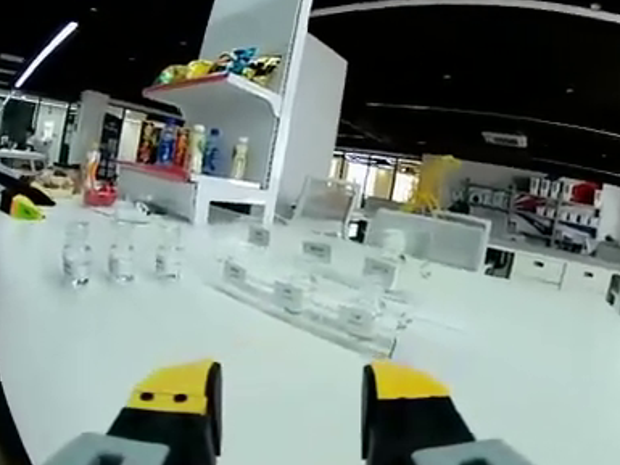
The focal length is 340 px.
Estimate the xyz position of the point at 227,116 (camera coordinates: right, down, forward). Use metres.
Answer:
(-0.370, -0.521, 1.434)

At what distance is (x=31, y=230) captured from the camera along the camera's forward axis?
59.4 centimetres

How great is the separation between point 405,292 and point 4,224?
87.5 centimetres

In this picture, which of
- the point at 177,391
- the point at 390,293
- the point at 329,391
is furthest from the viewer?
the point at 390,293

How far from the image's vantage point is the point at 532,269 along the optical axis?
2.026m

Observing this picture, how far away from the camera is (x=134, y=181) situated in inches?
52.96

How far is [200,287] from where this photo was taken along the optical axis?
552 millimetres

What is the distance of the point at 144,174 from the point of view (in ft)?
4.225

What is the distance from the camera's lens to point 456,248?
3.889 ft

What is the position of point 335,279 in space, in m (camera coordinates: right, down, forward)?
(0.038, 0.069, 0.493)

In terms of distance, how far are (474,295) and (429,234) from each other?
503mm

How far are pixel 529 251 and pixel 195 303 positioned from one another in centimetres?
236.7

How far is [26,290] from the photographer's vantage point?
34.5cm

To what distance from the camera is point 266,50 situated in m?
1.350

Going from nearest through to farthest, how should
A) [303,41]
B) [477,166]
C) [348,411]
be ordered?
[348,411], [303,41], [477,166]

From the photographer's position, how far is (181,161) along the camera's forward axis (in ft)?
4.187

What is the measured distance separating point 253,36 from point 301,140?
2.086m

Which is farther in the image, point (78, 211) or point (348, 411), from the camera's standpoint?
point (78, 211)

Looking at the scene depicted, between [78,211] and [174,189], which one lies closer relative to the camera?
[78,211]

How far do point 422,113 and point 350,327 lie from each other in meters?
5.344

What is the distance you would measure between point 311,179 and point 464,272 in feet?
4.377

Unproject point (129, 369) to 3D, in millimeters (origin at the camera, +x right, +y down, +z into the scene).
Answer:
(-174, 139, 279)

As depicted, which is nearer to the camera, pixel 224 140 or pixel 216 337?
pixel 216 337
